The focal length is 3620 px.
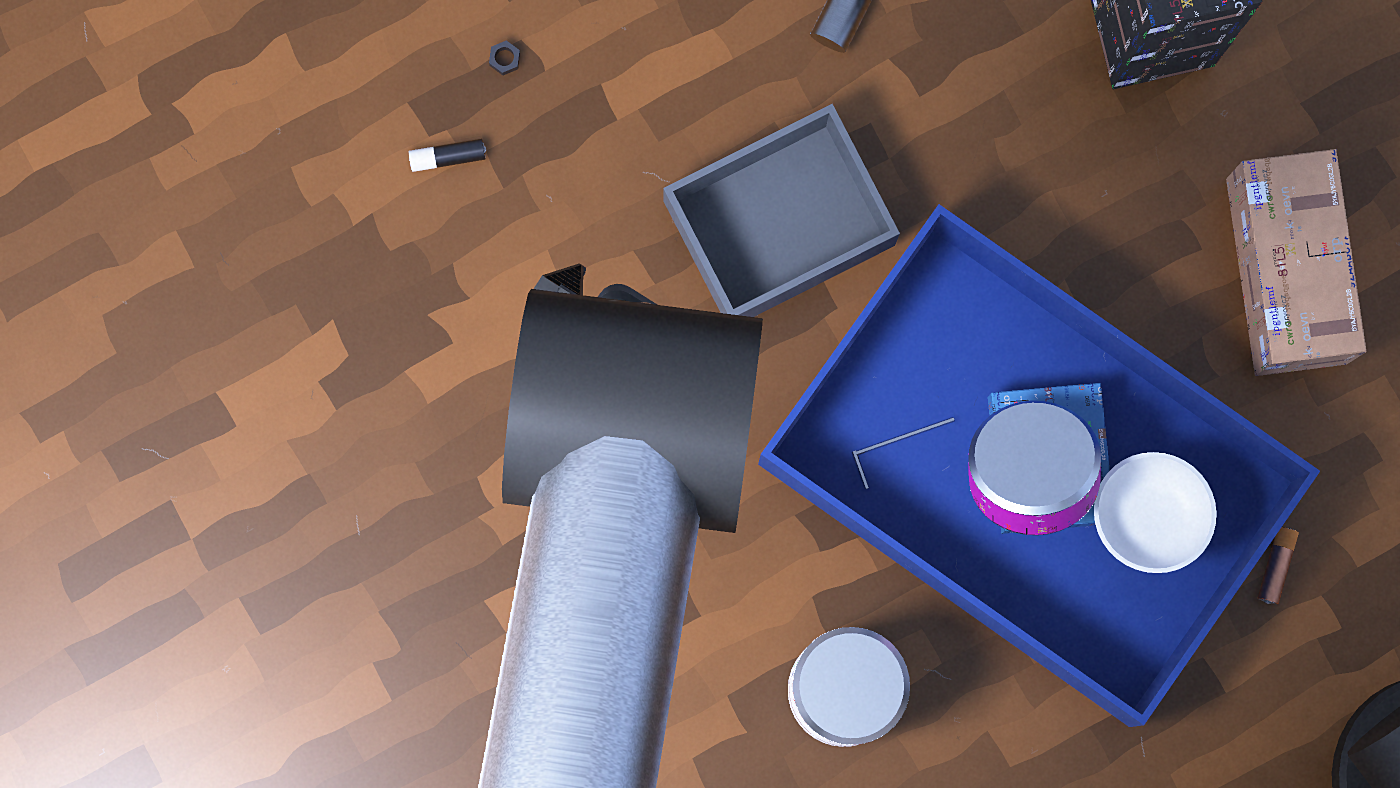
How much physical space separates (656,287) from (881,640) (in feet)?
0.983

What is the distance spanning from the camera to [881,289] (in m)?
2.343

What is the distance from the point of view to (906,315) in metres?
2.414

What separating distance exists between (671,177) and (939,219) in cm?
18.8

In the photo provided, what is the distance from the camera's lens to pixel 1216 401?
91.97 inches

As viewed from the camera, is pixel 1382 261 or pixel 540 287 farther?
pixel 1382 261

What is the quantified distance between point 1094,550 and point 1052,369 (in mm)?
124

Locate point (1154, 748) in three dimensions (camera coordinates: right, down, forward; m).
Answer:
(0.300, 0.234, 2.386)

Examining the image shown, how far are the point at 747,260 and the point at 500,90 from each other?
0.202m

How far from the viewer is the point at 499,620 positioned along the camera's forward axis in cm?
239.3

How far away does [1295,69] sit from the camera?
243.6 cm

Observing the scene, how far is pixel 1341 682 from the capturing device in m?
2.392

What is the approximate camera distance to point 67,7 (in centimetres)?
243.5

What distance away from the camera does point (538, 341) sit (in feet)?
5.774

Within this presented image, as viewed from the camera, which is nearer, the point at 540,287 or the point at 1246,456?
the point at 540,287

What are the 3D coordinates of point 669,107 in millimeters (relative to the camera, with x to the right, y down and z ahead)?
(-20, -192, 2431)

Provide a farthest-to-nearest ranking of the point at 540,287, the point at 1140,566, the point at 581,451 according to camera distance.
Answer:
1. the point at 1140,566
2. the point at 540,287
3. the point at 581,451
